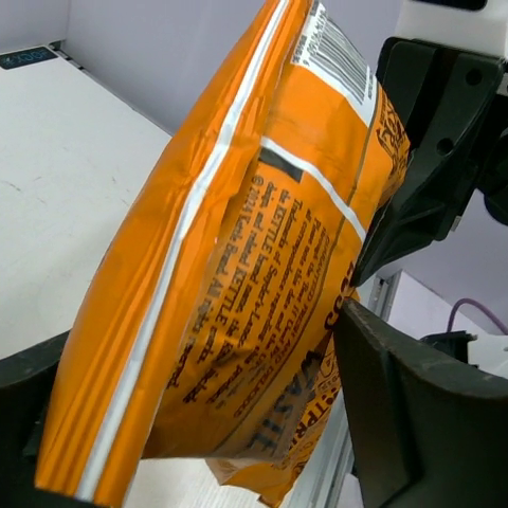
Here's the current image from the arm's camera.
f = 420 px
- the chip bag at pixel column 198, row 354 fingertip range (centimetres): 6.0
